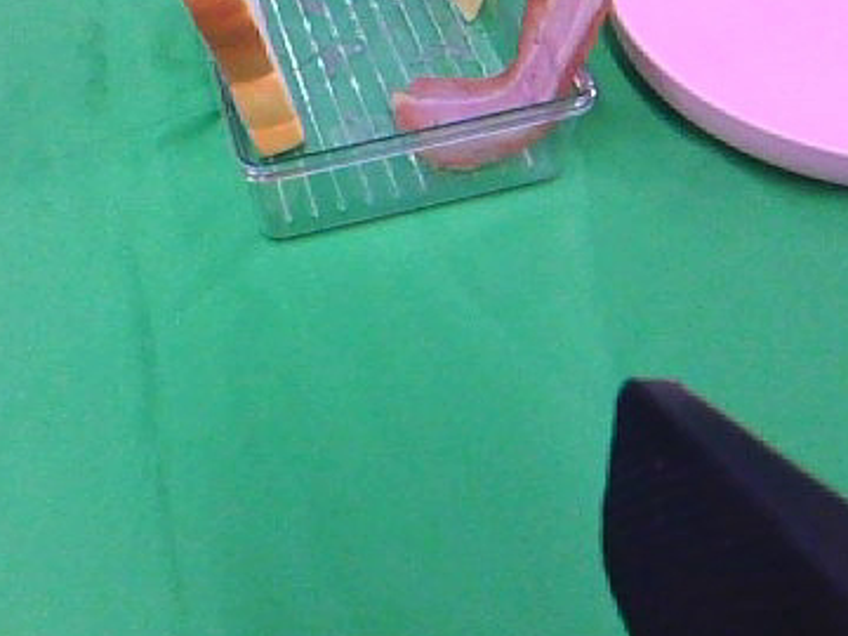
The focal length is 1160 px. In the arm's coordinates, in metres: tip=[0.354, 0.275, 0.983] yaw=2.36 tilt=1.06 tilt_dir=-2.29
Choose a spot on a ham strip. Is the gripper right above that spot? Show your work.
Ham strip: pixel (533, 50)
Where the gripper would land: below the image
Offset right in the image ≈ 0.087 m
Offset up in the image ≈ 0.268 m
Image right, in the arm's axes = (cos(yaw), sin(yaw)) = (cos(2.36), sin(2.36)) = (-0.710, 0.704)
Image up, in the arm's axes = (-sin(yaw), cos(yaw)) = (-0.704, -0.710)
Move = offset right × image right + offset up × image up = 0.087 × (-0.710, 0.704) + 0.268 × (-0.704, -0.710) = (-0.250, -0.129) m
Goal = tip + move = (0.354, 0.275) + (-0.250, -0.129) = (0.104, 0.146) m
Distance to move = √((-0.250)² + (-0.129)²) = 0.281 m
Lined up (within 0.02 m)? 0.281 ≥ 0.02, so no
